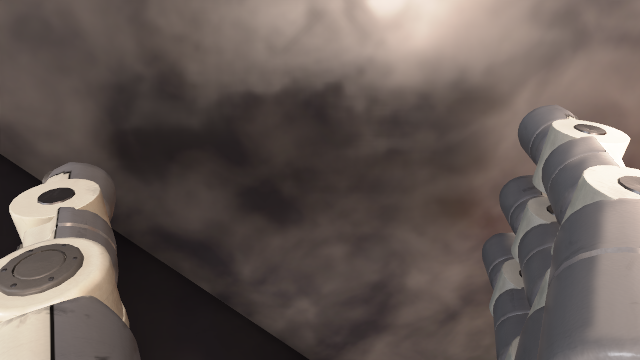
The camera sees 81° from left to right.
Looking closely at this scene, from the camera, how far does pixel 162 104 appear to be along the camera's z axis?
181 millimetres

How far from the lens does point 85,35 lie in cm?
16.6

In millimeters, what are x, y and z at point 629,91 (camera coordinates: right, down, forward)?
(152, -44, 185)

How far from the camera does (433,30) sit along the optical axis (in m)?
0.169

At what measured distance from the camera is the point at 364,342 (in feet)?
0.877

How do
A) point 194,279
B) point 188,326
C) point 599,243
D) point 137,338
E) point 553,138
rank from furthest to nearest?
point 194,279 > point 188,326 > point 137,338 > point 553,138 > point 599,243

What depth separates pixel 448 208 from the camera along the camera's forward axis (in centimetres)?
21.5

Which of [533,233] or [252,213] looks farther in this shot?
[252,213]

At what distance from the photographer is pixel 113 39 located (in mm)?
167

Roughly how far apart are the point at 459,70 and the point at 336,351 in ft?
0.674

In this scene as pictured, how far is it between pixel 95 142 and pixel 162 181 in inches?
1.45

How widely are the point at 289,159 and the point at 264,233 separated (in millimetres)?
50

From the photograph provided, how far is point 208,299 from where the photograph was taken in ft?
0.774

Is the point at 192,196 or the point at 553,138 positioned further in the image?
the point at 192,196

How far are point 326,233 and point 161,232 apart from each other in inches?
3.74

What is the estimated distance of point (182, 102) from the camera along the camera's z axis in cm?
18.1

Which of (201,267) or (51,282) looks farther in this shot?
(201,267)

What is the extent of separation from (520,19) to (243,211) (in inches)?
6.52

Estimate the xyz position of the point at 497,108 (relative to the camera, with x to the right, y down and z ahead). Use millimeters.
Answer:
(88, -36, 188)

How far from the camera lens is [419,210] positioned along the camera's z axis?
215mm

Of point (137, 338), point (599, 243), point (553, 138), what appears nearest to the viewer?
point (599, 243)

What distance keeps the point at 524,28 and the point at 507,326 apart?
12.8 cm

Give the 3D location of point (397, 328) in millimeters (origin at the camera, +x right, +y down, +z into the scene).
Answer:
(54, 103, 261)
